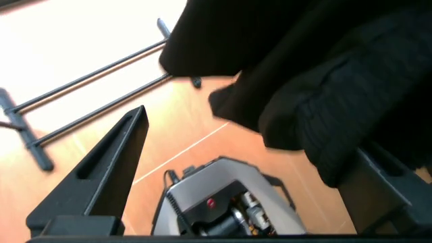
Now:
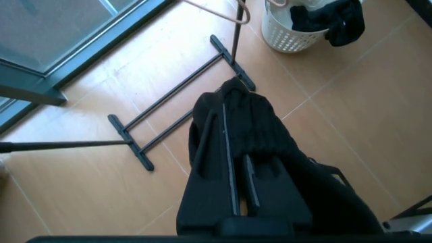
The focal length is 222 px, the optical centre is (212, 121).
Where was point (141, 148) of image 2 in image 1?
[38, 138]
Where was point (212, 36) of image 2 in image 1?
[159, 20]
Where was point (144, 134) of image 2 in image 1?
[47, 120]
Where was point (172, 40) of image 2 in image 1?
[109, 12]
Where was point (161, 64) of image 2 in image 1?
[89, 36]
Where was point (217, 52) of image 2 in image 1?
[163, 38]
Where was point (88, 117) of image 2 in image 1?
out of view
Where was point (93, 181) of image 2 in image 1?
out of view
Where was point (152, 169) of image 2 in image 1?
[50, 169]
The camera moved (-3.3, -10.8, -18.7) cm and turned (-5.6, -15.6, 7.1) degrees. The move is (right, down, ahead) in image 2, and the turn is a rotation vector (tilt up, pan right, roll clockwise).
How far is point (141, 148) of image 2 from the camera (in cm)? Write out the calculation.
In image 1: (38, 138)
Lens distortion: small
Without the rotation = (38, 138) rotated by (5.6, 15.6, -7.1) degrees = (122, 130)
Shift in x = 122 − 141 = -19 px
Pixels from centre = 122 − 212 = -90 px
Depth = (focal length × move right − pixels from centre × move ahead) / shift = (222 × (-3.3) − (-90) × (-18.7)) / (-19) = (-732.6 − 1683) / (-19) = -2415.6 / (-19) = 127.1 cm
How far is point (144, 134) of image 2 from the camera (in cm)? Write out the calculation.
In image 1: (47, 120)
Lens distortion: small
Without the rotation = (47, 120) rotated by (5.6, 15.6, -7.1) degrees = (126, 114)
Shift in y = 114 − 134 = -20 px
Pixels from centre = 114 − 121 = -7 px
Depth = (focal length × move down − pixels from centre × move ahead) / shift = (222 × (-10.8) − (-7) × (-18.7)) / (-20) = (-2397.6 − 130.9) / (-20) = -2528.5 / (-20) = 126.4 cm
